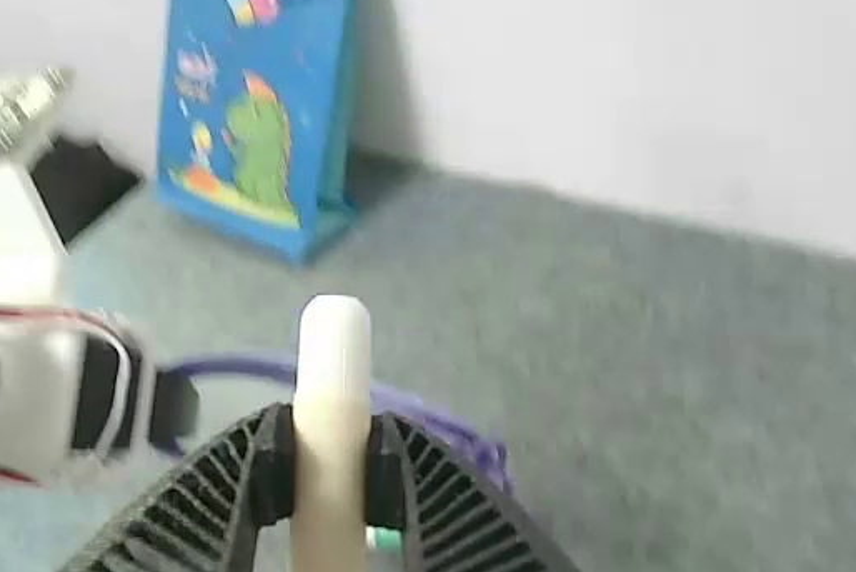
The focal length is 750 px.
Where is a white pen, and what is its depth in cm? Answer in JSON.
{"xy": [333, 359], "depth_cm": 12.9}
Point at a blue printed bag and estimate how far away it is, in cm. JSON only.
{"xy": [268, 77], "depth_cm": 61.9}
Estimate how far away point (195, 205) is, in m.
0.69
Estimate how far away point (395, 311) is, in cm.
60.3
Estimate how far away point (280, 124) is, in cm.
61.9
